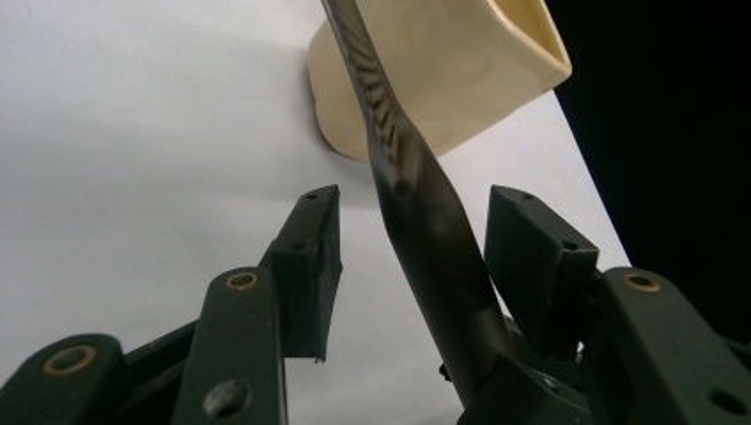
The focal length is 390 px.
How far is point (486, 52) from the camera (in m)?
0.15
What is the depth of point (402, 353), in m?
0.20
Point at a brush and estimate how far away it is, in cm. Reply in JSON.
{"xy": [425, 239], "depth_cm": 8.8}
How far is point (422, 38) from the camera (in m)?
0.15
